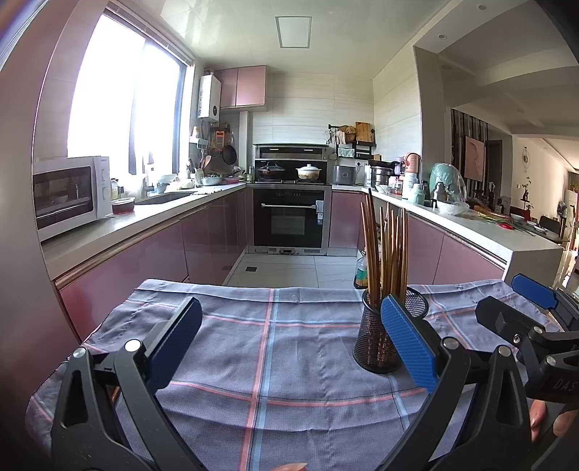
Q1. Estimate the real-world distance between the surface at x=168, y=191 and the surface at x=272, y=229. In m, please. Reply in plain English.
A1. Somewhere around 1.23 meters.

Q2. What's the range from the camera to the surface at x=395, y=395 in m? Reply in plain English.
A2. Its depth is about 0.20 meters.

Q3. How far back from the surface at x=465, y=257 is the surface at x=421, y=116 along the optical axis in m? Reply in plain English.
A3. The gap is 0.73 meters.

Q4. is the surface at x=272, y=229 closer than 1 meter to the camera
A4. No.

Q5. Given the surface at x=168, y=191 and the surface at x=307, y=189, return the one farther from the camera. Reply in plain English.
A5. The surface at x=307, y=189 is more distant.

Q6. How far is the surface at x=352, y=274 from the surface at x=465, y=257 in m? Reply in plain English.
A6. Close to 1.42 meters.

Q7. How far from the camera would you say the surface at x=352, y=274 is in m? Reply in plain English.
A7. Looks like 2.08 meters.

